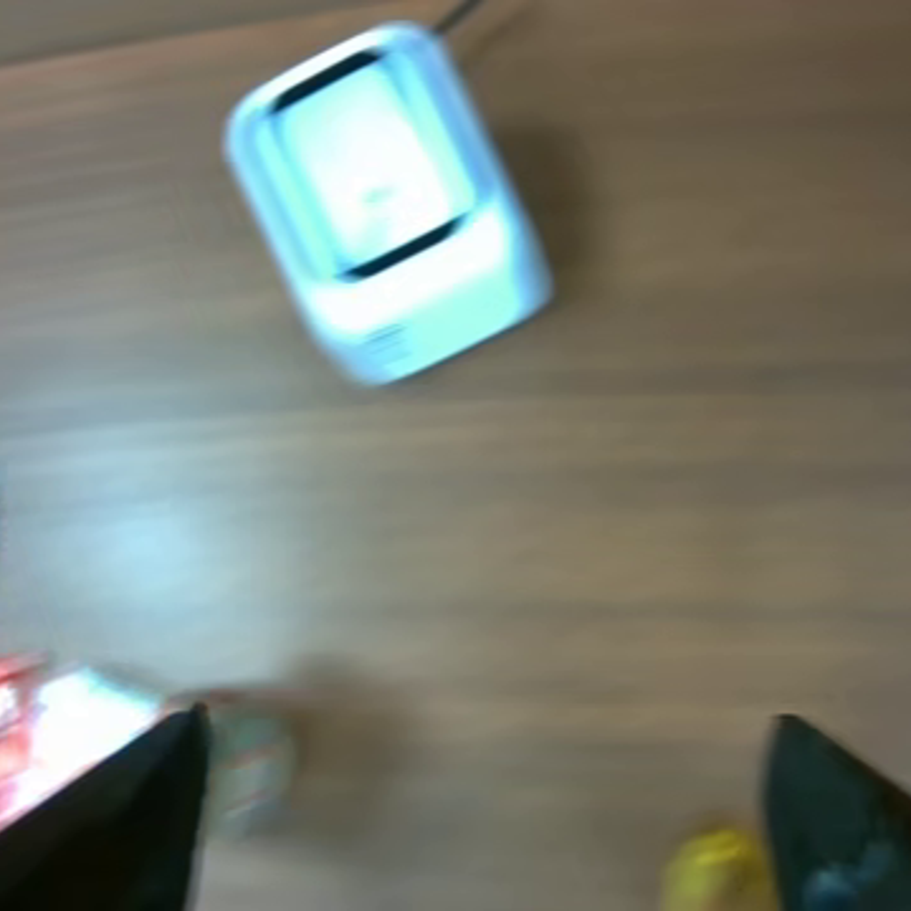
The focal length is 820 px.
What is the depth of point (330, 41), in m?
0.452
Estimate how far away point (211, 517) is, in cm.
40.5
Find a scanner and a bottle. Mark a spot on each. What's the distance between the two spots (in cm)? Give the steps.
Scanner: pixel (388, 206), depth ≈ 34.4 cm
Bottle: pixel (719, 871), depth ≈ 32.5 cm
Offset in the image plane ≈ 30.2 cm
Depth offset = 34.4 - 32.5 = 1.9 cm
Straight-line distance = sqrt(offset in the image plane^2 + depth offset^2) = sqrt(30.2^2 + 1.9^2) = 30.3 cm
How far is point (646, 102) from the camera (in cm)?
40.8
